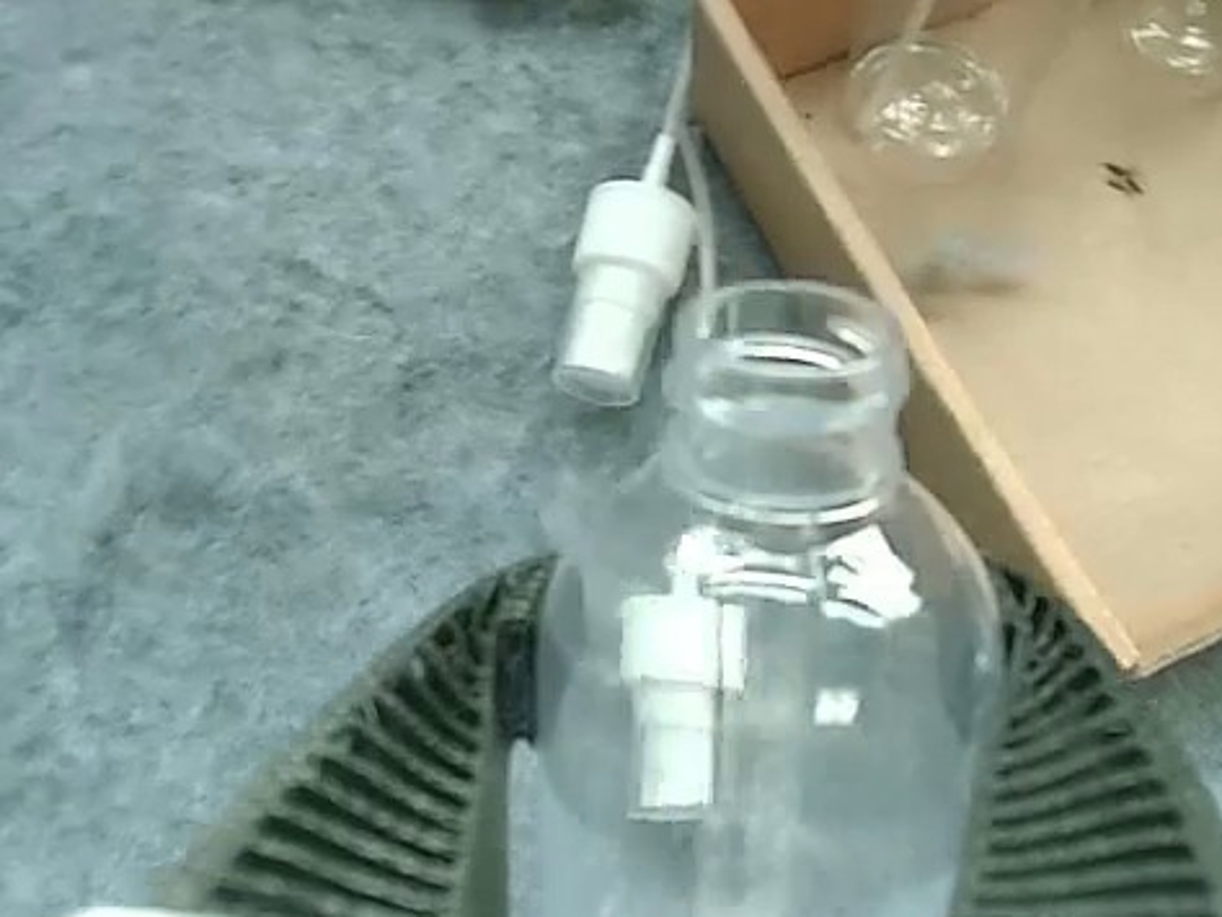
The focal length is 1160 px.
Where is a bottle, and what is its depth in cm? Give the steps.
Location: (768, 652)
Endpoints: (541, 635), (998, 635)
Span in pixels = 998 - 541 = 457 px
Physical span ≈ 4.4 cm
Distance from the camera = focal length * physical span / span in pixels = 1160 * 4.4 / 457 = 11.2 cm
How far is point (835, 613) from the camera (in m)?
0.107
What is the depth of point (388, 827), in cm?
8.8
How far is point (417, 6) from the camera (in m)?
0.281
